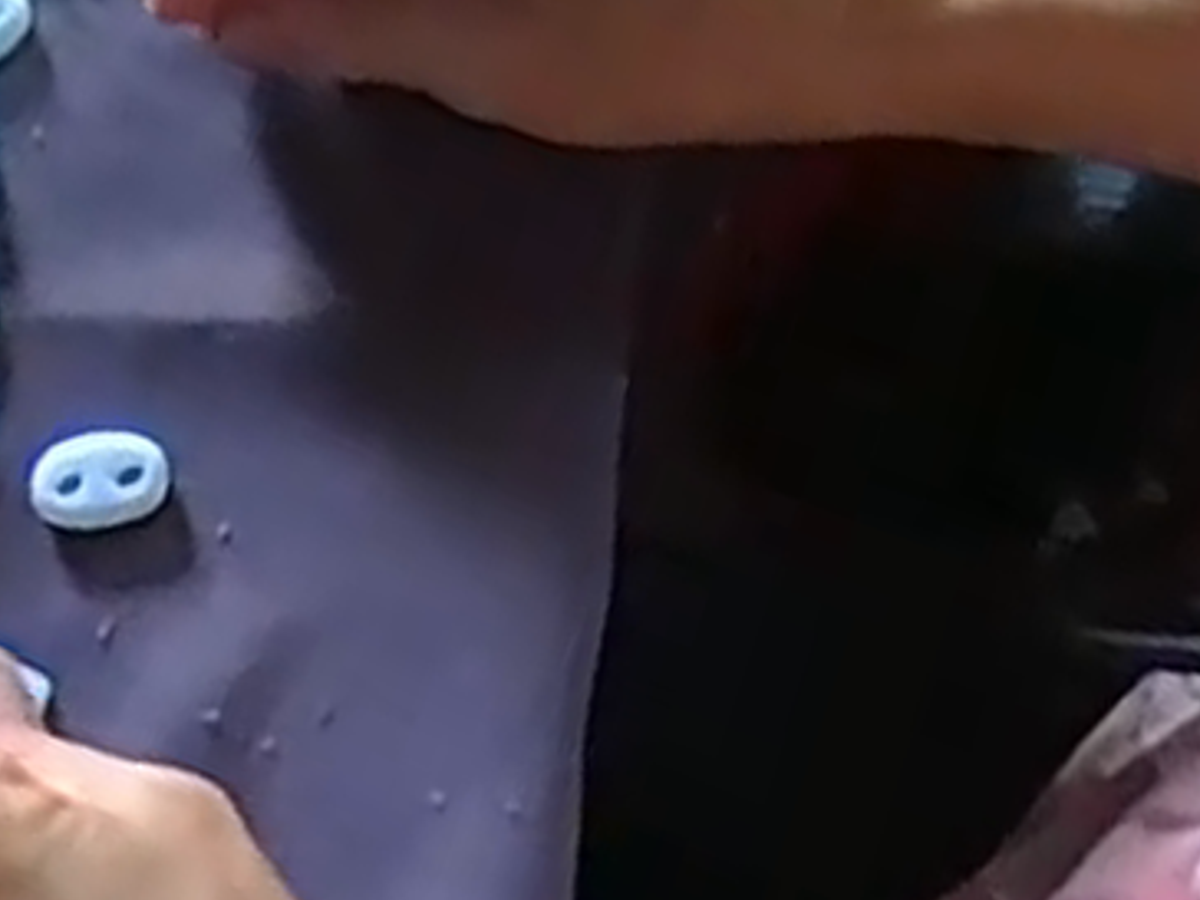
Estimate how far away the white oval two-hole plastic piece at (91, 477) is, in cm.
37.4
